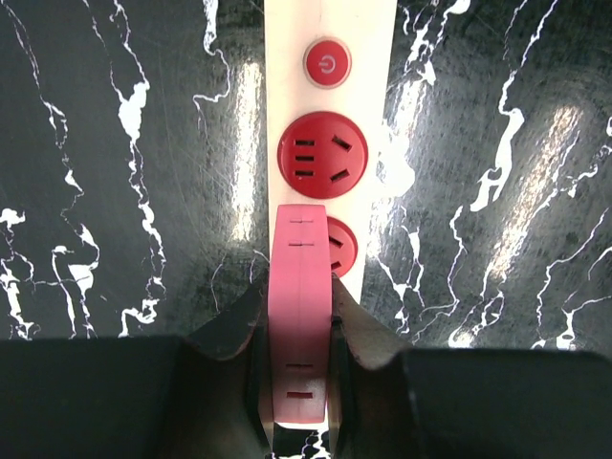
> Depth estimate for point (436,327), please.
23.3 cm
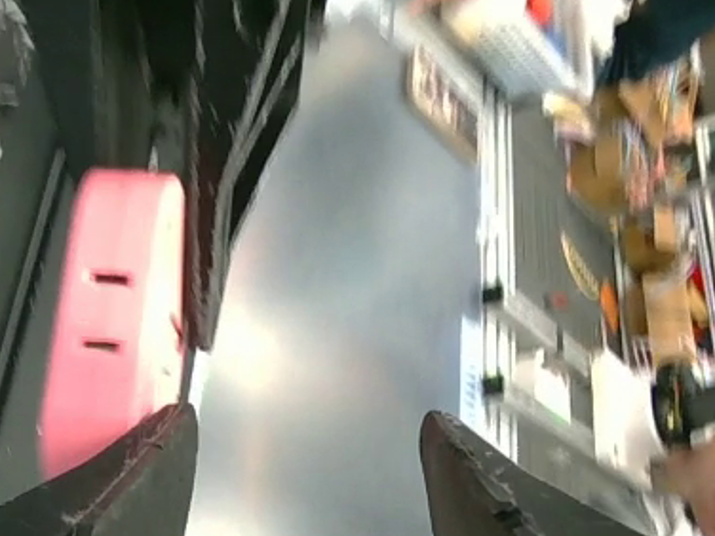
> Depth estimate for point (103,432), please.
12.6 cm
